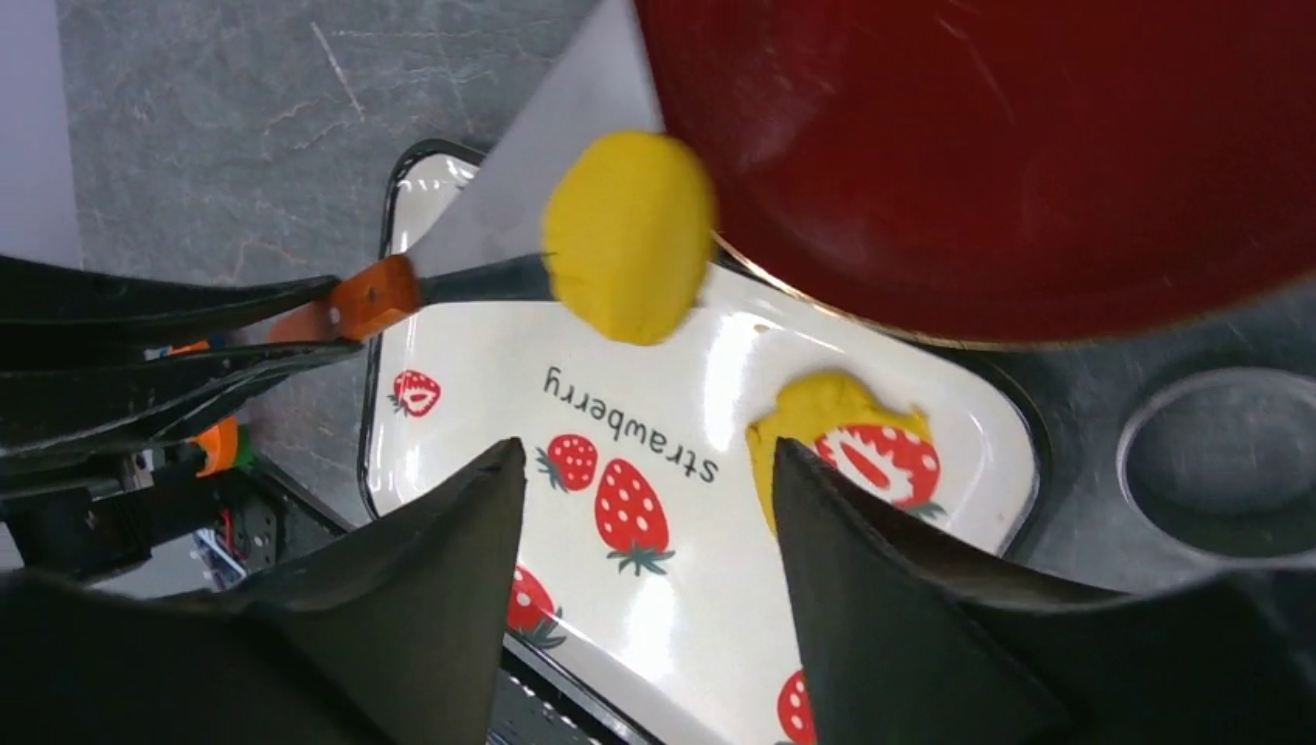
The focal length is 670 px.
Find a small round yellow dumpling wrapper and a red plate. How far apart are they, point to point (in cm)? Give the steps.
Small round yellow dumpling wrapper: at (627, 213), depth: about 16.3 cm
Red plate: at (1017, 169), depth: about 23.1 cm
Difference across the image: about 13.6 cm
Depth difference = 23.1 - 16.3 = 6.8 cm
Straight-line distance = sqrt(difference across the image^2 + depth difference^2) = sqrt(13.6^2 + 6.8^2) = 15.2 cm
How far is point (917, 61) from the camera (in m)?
0.239
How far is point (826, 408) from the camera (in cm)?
27.7
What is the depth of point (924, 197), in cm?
24.8
